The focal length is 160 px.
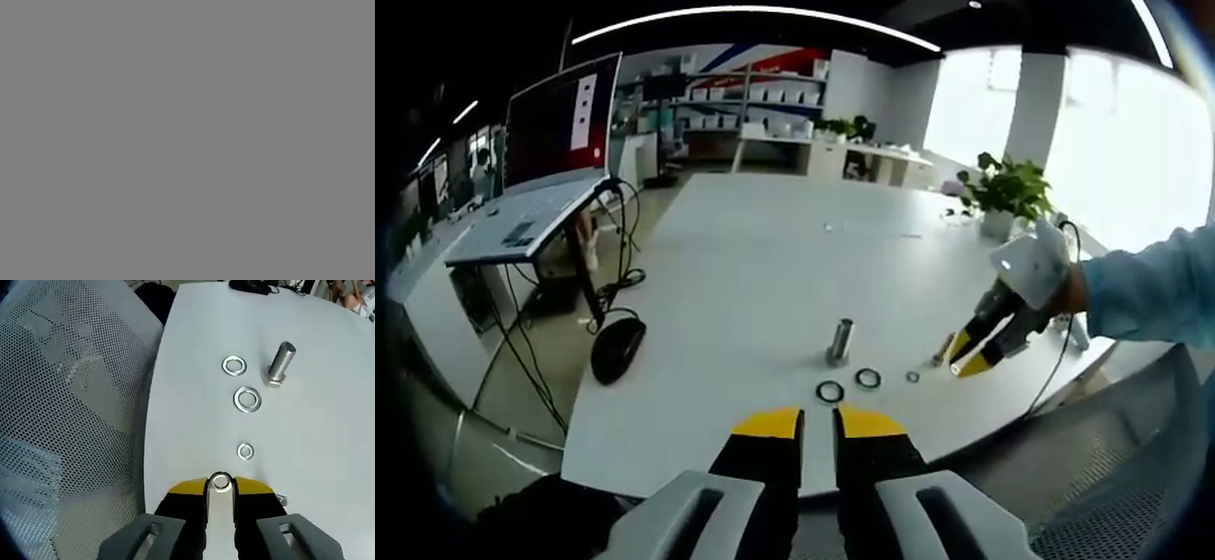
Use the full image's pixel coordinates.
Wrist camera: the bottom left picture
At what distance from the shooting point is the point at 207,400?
201 millimetres

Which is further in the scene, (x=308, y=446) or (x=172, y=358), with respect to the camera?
(x=172, y=358)

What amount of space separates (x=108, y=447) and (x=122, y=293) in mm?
238

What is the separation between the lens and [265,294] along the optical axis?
0.27 metres

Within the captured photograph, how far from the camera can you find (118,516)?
17.8 cm

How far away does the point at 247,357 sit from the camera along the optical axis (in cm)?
21.2

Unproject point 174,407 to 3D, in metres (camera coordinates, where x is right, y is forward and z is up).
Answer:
(-0.018, 0.206, 0.016)

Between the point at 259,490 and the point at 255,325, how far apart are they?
27.8cm

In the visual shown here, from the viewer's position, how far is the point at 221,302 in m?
0.27

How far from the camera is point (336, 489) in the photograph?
0.413 feet

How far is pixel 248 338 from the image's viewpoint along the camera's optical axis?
0.23 meters

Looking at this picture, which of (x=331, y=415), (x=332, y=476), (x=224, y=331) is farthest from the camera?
(x=224, y=331)

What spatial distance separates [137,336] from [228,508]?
0.955ft

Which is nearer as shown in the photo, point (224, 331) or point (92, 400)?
point (92, 400)

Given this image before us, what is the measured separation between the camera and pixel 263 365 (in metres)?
0.20

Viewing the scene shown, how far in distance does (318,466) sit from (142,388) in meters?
0.29

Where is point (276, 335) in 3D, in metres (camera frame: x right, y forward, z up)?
(0.153, 0.219, 0.150)
